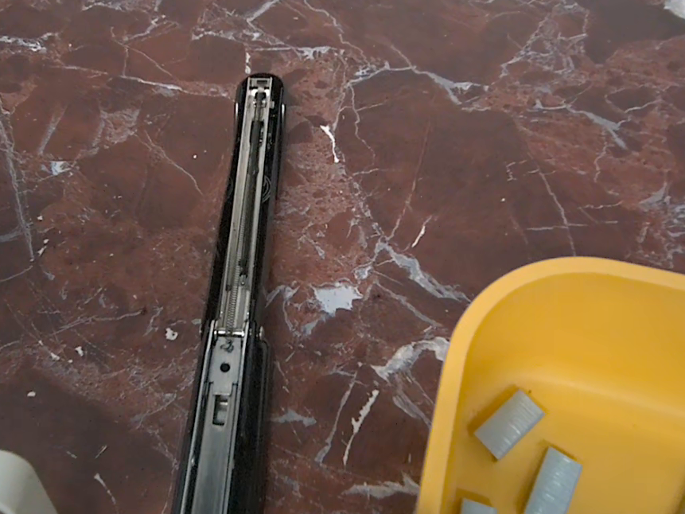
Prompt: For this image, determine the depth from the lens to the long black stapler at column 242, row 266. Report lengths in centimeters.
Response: 23.0 centimeters.

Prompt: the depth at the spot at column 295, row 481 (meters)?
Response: 0.211 meters.

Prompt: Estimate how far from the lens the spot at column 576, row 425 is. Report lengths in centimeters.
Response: 22.7 centimeters.

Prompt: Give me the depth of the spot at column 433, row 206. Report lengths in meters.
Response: 0.281 meters.

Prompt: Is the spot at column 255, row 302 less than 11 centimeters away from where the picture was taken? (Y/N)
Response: N.

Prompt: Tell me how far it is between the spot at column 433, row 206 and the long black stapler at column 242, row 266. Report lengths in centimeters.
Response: 10.6 centimeters.

